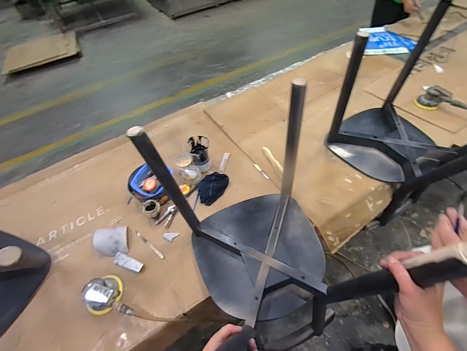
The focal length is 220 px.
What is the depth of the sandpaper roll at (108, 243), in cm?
84.7
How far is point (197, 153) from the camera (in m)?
0.938
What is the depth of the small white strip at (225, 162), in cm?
104.6
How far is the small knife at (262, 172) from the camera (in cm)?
99.7
